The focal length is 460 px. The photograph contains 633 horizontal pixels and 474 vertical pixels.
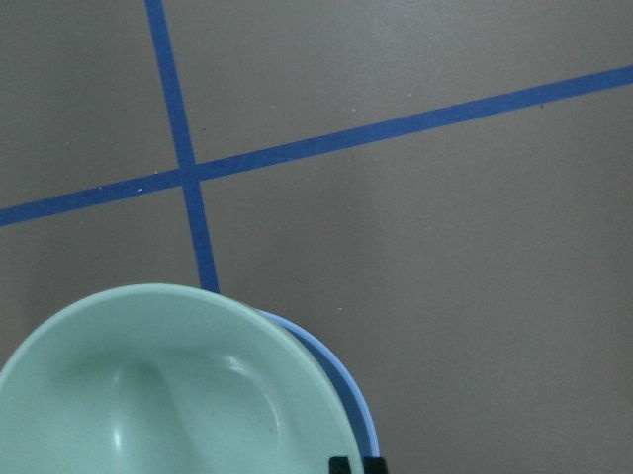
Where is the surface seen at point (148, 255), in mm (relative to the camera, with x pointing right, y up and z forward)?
(-94, -11, 256)

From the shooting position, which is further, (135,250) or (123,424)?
(135,250)

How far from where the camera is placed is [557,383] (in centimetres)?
24.1

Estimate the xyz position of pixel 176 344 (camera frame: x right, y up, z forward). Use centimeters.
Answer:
(-6.0, -4.7, 19.5)

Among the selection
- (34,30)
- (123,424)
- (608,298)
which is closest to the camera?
(123,424)

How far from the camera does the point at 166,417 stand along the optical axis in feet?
0.68

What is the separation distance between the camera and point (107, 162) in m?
0.26

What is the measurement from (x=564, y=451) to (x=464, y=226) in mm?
129

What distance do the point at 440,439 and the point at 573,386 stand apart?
2.97 inches

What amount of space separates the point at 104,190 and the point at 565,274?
25.9cm

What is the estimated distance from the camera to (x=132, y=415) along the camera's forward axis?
7.99 inches

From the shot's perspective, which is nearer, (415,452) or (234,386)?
(234,386)

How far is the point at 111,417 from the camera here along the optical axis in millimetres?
200

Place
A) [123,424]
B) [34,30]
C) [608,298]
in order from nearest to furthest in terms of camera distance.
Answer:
[123,424] < [608,298] < [34,30]

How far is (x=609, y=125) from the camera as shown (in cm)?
24.9

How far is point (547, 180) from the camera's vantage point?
0.25 meters

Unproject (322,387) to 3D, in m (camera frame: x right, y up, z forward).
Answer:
(0.002, -0.058, 0.174)

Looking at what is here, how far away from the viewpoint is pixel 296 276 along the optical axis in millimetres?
252

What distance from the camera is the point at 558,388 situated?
241 mm

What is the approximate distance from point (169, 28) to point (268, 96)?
72mm

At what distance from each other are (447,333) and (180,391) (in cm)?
13.9
